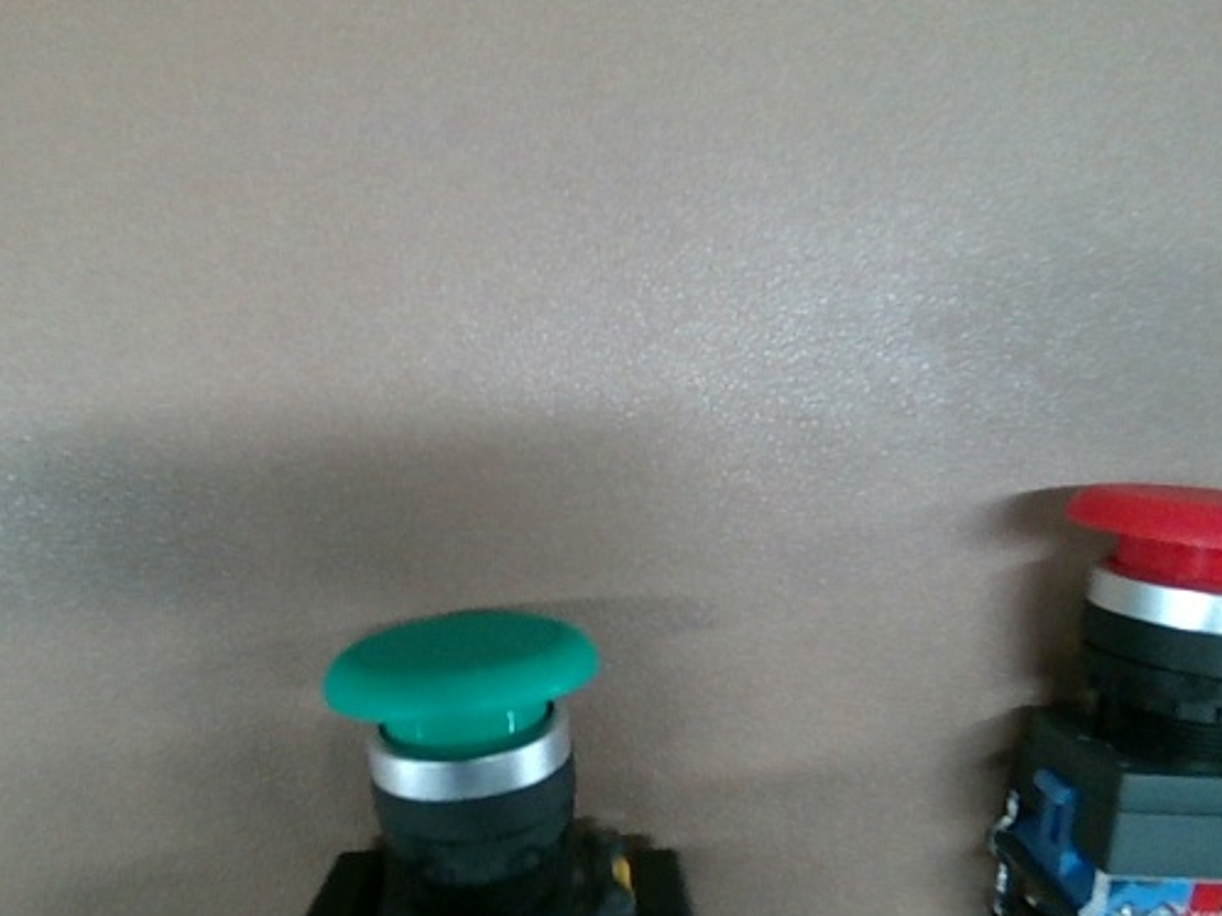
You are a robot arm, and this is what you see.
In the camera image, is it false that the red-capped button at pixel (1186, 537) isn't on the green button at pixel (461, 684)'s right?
Yes
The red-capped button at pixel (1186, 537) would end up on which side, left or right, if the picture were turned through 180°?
Left
